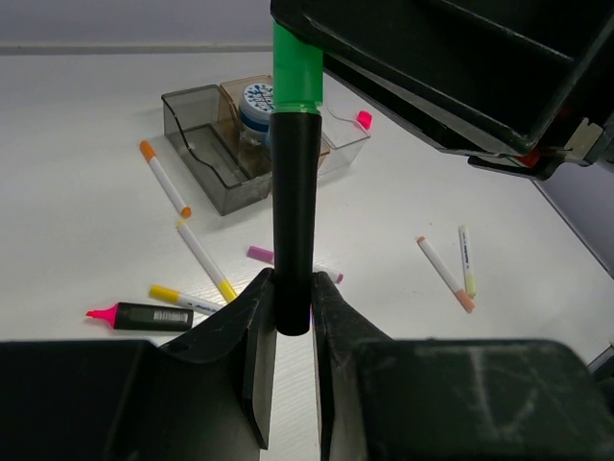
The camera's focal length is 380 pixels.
Query: Tell me how far into the scene the point at (485,140) sits, measured from the camera. (in centimetres)
Result: about 10.4cm
Query: Depth difference? the point at (556,226) vs. the point at (316,314). (in centimetres)
Result: about 59.0cm
Query: Does the point at (490,240) lie beyond 100cm of the camera?
Result: no
Query: Can you tell if the point at (410,277) is more than 100cm away from the camera?
Result: no
Query: How much is the distance from the point at (531,239) to the point at (59,408) in centimetres?
Result: about 73.8cm
Query: Are the camera and the point at (531,239) separated by more than 30cm?
Result: yes
Query: The point at (410,277) and the point at (490,240): distance in centimetres?
Result: about 18.9cm
Query: So how far away from us is the point at (59,408) in this picture in centimetres?
Result: about 3.1cm
